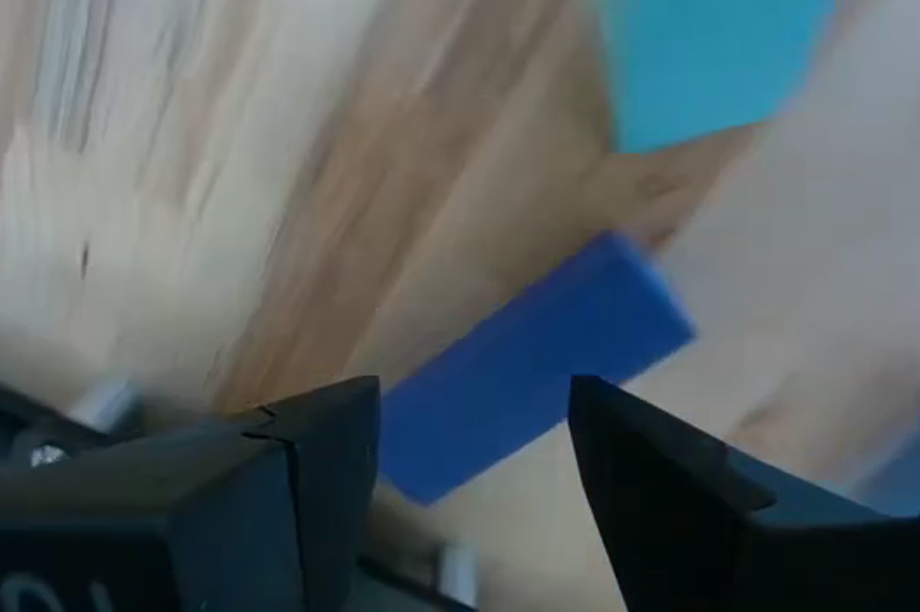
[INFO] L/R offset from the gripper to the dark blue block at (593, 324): Right: 25 mm
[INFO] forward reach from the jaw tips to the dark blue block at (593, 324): 10 mm
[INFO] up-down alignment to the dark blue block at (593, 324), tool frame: Up: 12 mm
